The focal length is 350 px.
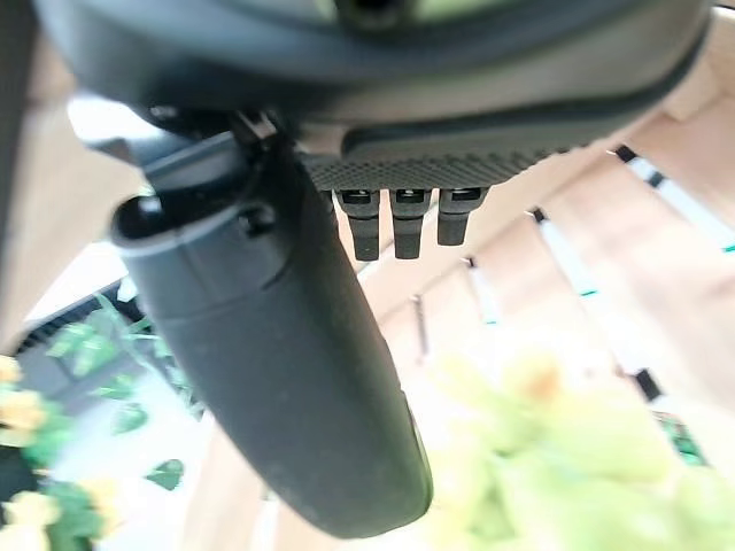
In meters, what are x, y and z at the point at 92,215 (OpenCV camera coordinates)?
(-0.092, -0.023, 0.117)

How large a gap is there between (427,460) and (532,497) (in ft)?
0.18

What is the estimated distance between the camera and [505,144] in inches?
2.36

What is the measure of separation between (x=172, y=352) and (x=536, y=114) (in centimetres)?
7.3

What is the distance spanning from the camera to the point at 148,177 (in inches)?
2.18

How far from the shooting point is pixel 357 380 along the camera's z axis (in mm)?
76

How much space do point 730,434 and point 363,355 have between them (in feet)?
0.61

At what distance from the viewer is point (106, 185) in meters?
0.11

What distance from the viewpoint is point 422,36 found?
0.04 metres

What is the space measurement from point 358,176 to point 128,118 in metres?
0.04

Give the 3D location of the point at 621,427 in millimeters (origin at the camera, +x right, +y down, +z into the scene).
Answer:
(105, 60, 142)

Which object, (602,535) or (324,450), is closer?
(324,450)

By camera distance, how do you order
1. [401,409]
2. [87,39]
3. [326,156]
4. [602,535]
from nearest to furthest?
[87,39] < [326,156] < [401,409] < [602,535]

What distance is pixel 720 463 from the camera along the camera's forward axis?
0.15m

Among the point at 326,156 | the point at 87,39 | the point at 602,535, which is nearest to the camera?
the point at 87,39

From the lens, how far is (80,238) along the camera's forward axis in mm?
121

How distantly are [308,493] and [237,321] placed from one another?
0.05 m

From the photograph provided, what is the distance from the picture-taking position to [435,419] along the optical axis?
15.2 cm

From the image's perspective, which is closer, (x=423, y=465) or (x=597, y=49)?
(x=597, y=49)

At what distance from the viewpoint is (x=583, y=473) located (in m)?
0.13

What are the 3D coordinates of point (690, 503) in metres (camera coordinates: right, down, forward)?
(0.120, 0.082, 0.125)

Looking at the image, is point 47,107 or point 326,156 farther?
point 47,107
